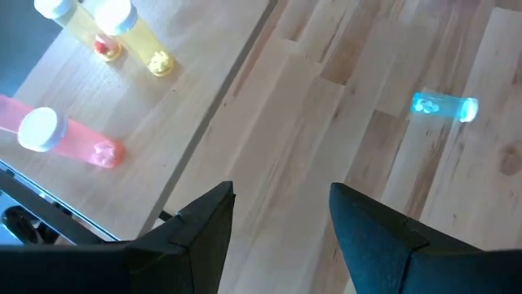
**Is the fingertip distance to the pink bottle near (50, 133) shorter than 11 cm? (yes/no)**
No

